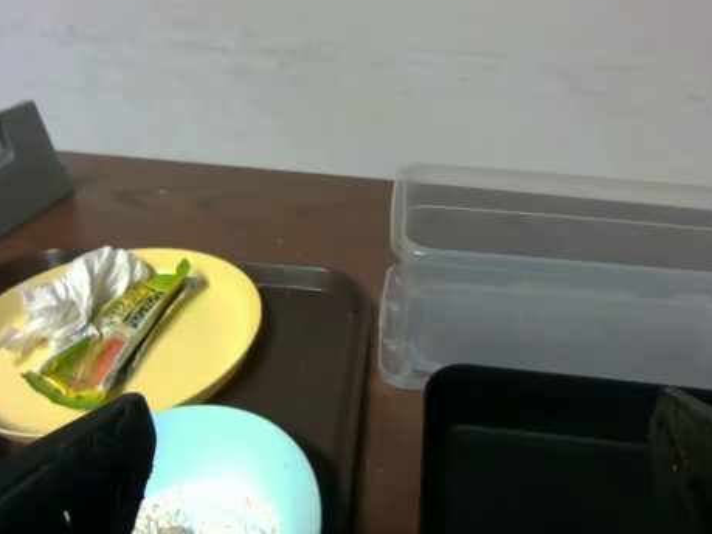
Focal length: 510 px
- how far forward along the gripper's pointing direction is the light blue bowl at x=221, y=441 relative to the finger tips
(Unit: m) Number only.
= 0.111
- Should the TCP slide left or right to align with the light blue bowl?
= left
